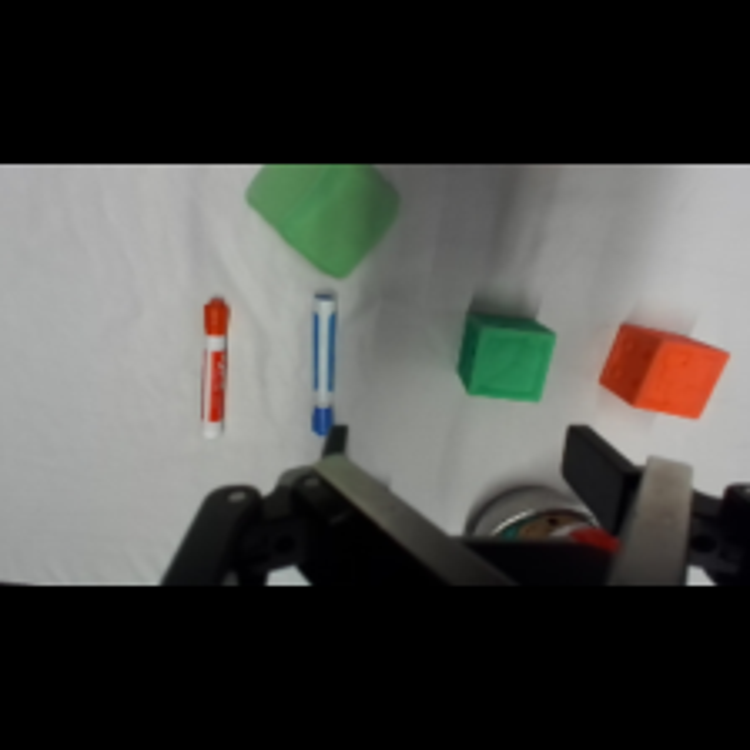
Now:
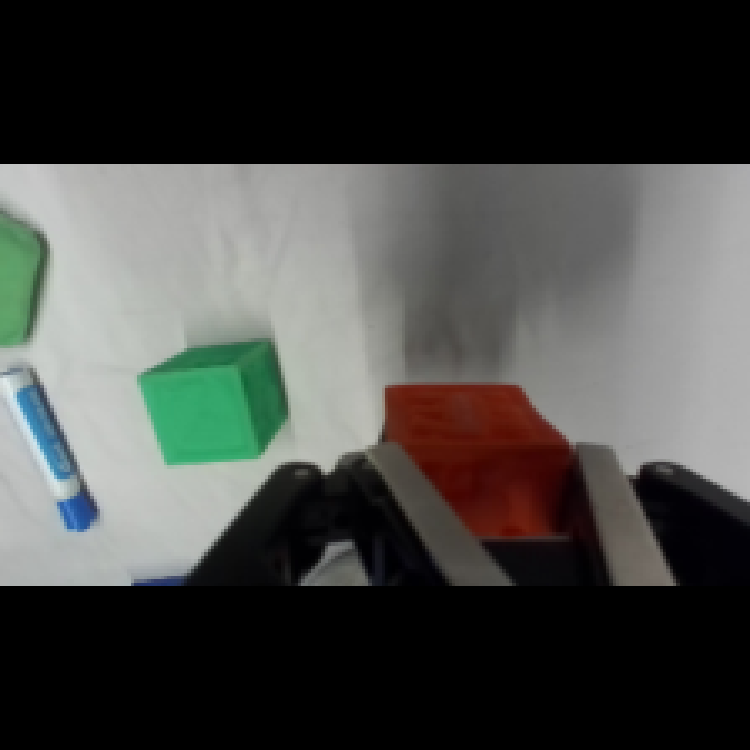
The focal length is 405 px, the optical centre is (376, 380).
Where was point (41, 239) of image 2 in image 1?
[395, 202]
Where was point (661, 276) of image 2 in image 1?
out of view
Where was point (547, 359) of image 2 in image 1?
hidden
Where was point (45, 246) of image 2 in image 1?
[395, 208]
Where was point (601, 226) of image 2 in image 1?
out of view
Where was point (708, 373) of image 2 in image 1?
out of view
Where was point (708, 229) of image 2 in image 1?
out of view
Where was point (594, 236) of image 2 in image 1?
out of view
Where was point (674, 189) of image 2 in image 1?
out of view
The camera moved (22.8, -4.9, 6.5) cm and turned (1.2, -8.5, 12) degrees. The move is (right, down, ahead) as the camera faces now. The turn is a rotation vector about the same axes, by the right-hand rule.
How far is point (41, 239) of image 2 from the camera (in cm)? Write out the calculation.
Same point in image 1: (395, 202)
Lens distortion: small
With the camera's turn undone = (395, 202) rotated by (-1.2, 8.5, -12) degrees = (418, 204)
Parallax in x = 418 - 41 = 377 px
Pixels from centre = 418 - 376 = 42 px
Depth = (focal length × move right - pixels from centre × move ahead) / parallax = (405 × 22.8 - 42 × 6.5) / 377 = (9234 - 273) / 377 = 8961 / 377 = 23.8 cm
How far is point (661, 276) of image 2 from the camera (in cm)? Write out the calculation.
Same point in image 1: out of view, so can't triangulate
Depth ≈ 21.9 cm
